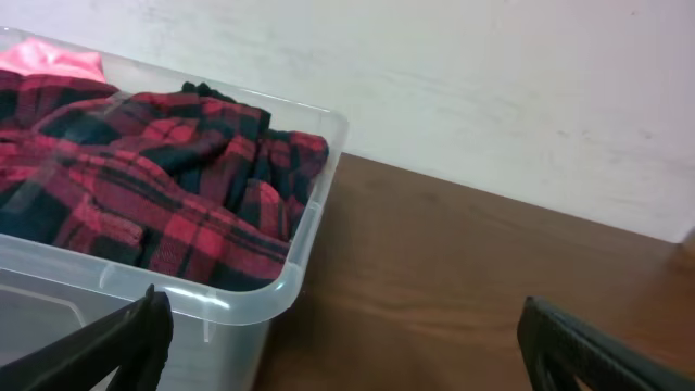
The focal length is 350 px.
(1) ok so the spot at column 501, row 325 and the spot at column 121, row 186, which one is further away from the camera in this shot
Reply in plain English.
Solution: the spot at column 501, row 325
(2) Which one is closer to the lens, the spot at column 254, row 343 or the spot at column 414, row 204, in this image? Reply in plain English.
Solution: The spot at column 254, row 343 is the nearer one.
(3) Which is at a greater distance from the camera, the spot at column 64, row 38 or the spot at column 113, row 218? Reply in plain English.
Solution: The spot at column 64, row 38, I'd say.
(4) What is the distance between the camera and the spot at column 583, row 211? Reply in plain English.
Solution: 61.7 cm or so.
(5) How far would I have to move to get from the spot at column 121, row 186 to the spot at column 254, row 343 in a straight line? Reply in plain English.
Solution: 10.4 cm or so.
